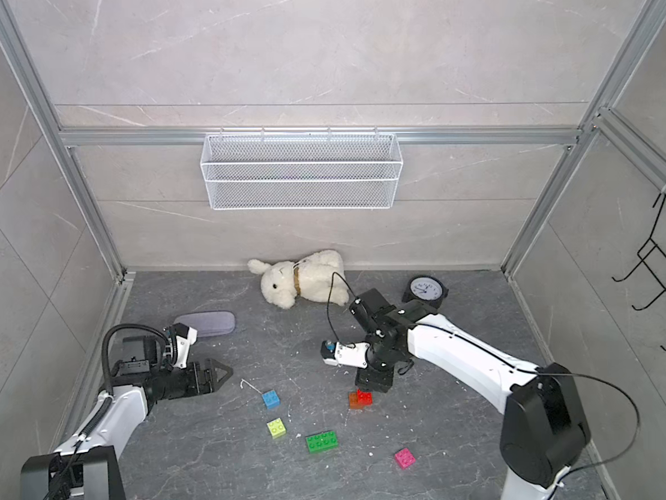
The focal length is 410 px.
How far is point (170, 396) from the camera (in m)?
0.769
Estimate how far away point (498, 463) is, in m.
0.869
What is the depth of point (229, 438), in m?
0.903
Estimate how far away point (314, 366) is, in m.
1.021
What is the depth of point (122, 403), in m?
0.581
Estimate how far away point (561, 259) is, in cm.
103.9
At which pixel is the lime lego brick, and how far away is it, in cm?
(277, 427), 90.1 cm
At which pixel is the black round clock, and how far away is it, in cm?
(426, 294), 113.4 cm
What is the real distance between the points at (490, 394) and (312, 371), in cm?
52.3
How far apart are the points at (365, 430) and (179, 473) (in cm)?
41.1
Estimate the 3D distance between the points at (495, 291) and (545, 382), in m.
0.730
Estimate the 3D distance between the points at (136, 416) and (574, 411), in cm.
58.5
